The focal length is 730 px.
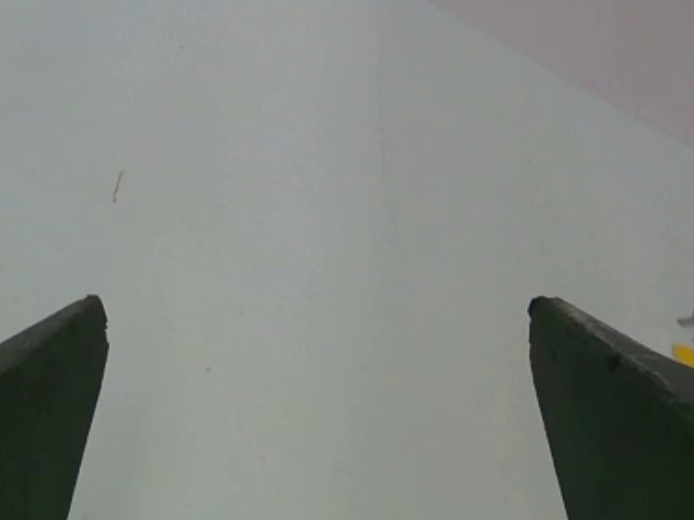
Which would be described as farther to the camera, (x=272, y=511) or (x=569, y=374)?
(x=272, y=511)

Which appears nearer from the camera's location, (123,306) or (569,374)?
(569,374)

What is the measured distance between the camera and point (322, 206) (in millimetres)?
506

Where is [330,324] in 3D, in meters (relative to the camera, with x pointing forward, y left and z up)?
(0.454, 0.011, -0.040)

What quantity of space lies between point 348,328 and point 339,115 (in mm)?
191

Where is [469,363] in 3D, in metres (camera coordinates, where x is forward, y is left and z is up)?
(0.501, -0.083, -0.070)

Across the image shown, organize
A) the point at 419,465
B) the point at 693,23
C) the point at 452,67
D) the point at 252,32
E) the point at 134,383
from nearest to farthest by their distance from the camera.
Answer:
the point at 134,383
the point at 419,465
the point at 252,32
the point at 452,67
the point at 693,23

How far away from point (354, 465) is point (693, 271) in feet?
1.59

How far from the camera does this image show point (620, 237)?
0.70 m

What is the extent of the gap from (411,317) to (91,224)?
0.22 metres

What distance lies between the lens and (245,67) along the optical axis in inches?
21.27

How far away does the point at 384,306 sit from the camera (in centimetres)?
48.8

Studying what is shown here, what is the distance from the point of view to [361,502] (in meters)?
0.40

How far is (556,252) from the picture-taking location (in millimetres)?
629

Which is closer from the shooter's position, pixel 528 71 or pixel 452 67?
pixel 452 67

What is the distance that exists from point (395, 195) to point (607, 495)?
17.78 inches

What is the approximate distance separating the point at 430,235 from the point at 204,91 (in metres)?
0.20

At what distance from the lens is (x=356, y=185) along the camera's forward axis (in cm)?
53.7

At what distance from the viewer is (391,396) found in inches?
17.70

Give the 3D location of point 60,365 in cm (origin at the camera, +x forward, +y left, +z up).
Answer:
(12.3, 4.9, -1.8)

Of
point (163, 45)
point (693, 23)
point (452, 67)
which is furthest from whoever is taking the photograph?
point (693, 23)

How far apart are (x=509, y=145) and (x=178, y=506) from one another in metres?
0.47

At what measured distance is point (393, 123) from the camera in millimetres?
604
